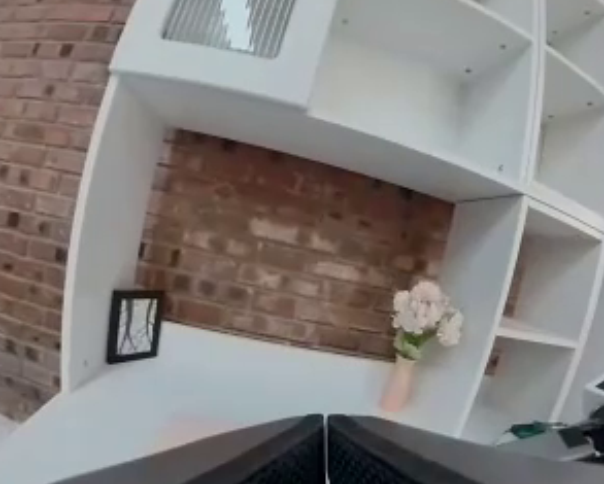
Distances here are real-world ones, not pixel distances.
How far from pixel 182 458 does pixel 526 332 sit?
2.148 ft

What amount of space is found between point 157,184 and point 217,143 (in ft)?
0.57

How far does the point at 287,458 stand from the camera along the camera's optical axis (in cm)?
7.8

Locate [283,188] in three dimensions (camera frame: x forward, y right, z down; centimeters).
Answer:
(74.6, -4.5, -12.9)

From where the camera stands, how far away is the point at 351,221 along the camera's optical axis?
767 mm

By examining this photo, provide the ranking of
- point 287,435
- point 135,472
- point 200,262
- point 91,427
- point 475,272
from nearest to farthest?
point 135,472, point 287,435, point 91,427, point 475,272, point 200,262

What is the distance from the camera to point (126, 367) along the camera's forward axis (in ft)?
1.85

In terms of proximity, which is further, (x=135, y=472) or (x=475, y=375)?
(x=475, y=375)

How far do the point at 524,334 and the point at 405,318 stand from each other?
0.809 ft

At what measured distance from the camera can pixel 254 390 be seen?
0.61m

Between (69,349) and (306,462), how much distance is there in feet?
1.65

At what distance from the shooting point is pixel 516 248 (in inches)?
19.02

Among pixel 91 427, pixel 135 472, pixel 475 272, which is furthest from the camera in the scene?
pixel 475 272

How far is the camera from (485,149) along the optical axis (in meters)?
0.59

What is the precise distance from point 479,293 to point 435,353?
17.8 cm

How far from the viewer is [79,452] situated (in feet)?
1.02

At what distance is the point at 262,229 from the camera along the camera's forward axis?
746 millimetres

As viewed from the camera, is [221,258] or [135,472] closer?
[135,472]

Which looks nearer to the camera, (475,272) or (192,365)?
(475,272)

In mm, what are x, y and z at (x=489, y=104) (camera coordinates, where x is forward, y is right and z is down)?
(597, 411, -317)

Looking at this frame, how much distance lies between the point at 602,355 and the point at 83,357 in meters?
1.33

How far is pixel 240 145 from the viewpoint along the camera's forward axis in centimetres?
73.1

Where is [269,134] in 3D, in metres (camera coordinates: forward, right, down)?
(0.576, -0.063, -0.203)
